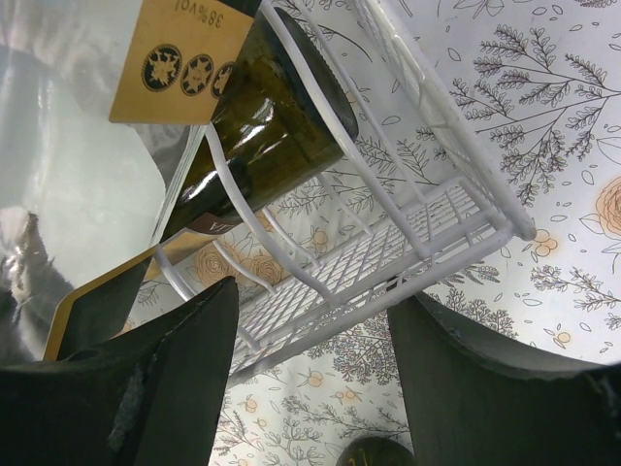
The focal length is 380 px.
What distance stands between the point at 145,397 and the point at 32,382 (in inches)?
1.15

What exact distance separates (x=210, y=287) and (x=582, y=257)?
228 millimetres

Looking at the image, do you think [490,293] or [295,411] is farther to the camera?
[295,411]

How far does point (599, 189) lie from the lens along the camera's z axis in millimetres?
222

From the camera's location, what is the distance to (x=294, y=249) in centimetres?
28.0

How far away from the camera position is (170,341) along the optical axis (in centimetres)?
8.4

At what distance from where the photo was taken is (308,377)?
308 millimetres

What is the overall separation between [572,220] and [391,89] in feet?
0.450

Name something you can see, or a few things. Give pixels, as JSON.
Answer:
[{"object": "wine rack", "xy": [388, 248]}]

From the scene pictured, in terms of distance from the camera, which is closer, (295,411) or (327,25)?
(327,25)

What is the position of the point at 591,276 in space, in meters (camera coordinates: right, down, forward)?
(0.174, 0.024, 0.236)

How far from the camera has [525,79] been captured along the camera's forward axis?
217mm

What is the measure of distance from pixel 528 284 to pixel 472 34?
159 mm

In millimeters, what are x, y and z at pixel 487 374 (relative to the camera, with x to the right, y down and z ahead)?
(29, 23, 63)

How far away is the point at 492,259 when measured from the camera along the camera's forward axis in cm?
24.8

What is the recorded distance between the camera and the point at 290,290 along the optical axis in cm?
26.8

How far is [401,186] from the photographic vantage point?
0.821 feet

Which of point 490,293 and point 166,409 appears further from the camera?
point 490,293
